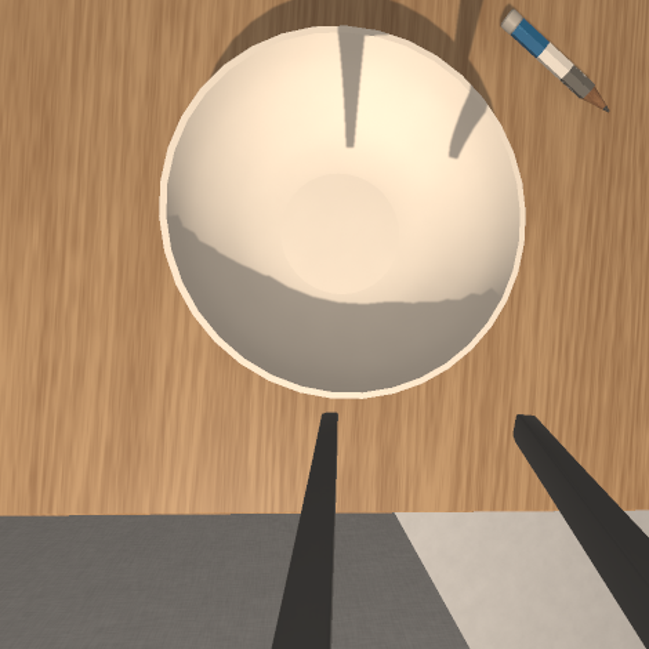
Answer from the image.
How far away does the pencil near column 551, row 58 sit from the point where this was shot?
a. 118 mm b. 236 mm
b

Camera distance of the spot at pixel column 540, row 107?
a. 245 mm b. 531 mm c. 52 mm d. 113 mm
a

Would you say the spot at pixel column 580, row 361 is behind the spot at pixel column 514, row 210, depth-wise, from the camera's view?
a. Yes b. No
a

